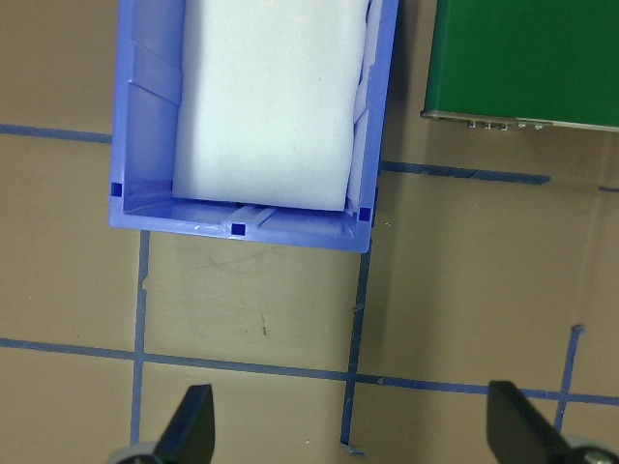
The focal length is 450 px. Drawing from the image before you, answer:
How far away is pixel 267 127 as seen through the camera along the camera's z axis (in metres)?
0.430

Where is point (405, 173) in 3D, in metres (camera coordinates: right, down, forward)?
(0.096, -0.061, 0.466)

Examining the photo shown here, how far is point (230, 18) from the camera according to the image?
0.419 metres

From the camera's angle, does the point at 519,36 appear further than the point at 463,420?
No

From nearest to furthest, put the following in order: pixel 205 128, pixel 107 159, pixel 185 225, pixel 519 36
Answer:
pixel 185 225, pixel 519 36, pixel 205 128, pixel 107 159

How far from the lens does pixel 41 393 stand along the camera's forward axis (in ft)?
1.682

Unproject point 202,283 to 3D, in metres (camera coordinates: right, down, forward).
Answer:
(-0.121, 0.056, 0.489)

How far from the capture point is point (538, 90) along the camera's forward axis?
15.12 inches

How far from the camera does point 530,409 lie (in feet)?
0.401

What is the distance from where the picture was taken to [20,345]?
1.659 ft

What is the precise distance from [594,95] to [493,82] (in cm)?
8.7

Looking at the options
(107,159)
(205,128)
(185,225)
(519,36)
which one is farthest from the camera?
(107,159)

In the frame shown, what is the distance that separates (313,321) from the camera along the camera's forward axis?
491 millimetres

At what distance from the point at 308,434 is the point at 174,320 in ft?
0.653

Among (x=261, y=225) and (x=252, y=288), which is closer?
(x=261, y=225)

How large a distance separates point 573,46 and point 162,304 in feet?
1.538

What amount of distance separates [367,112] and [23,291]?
0.426 metres

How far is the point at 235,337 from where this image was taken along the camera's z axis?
0.496 meters

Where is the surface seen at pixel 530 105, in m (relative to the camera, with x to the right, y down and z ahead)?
(0.187, -0.109, 0.386)

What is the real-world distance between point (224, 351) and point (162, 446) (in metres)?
0.403

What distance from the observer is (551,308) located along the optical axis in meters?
0.481

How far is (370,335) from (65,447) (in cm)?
38.0
